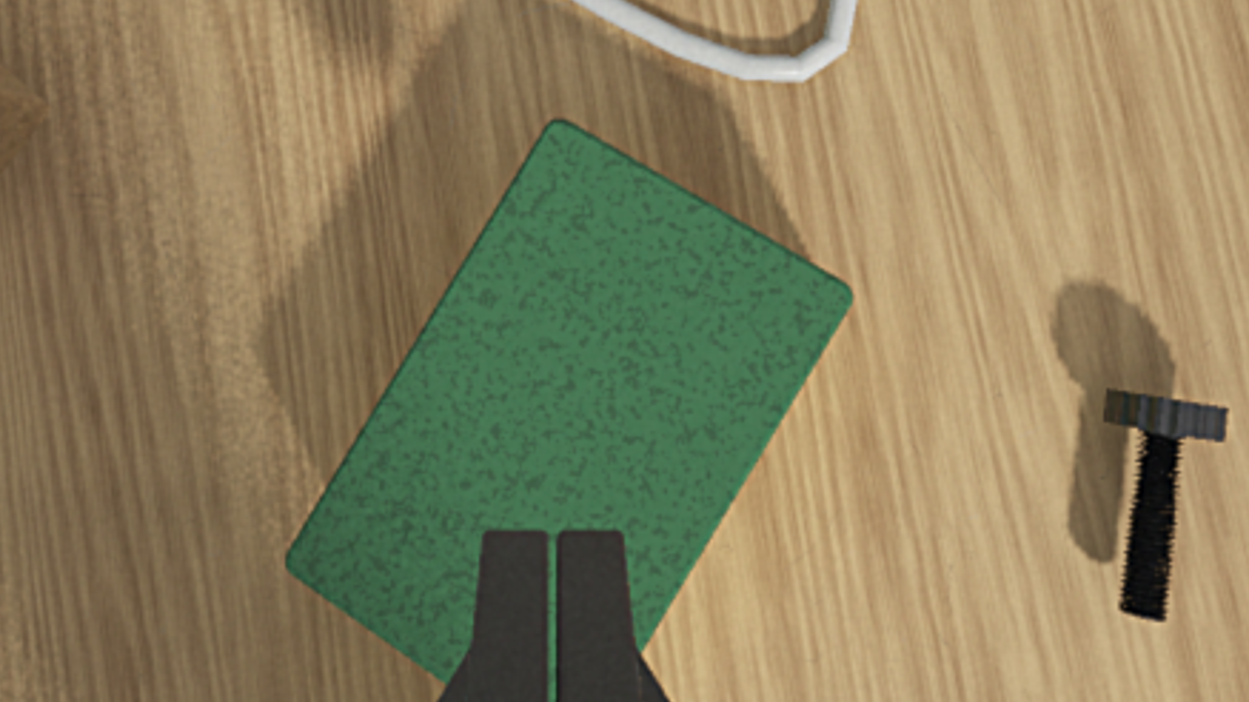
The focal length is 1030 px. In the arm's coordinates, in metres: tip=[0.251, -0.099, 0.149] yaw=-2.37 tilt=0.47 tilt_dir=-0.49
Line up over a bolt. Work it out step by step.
Bolt: at (1156, 489)
Spot straight below the gripper: (598, 522)
Gap right in the image ≈ 0.098 m
Gap up in the image ≈ 0.004 m
Image right, in the arm's axes = (cos(yaw), sin(yaw)) = (cos(-2.37), sin(-2.37)) = (-0.717, -0.697)
Image up, in the arm's axes = (-sin(yaw), cos(yaw)) = (0.697, -0.717)
Move = gap right · image right + gap up · image up = 0.098 · (-0.717, -0.697) + 0.004 · (0.697, -0.717) = (-0.067, -0.071) m
New position = tip + move = (0.251, -0.099) + (-0.067, -0.071) = (0.184, -0.170) m
Distance to move = √((-0.067)² + (-0.071)²) = 0.098 m
Lined up already (within 0.02 m)? 0.098 ≥ 0.02, so no
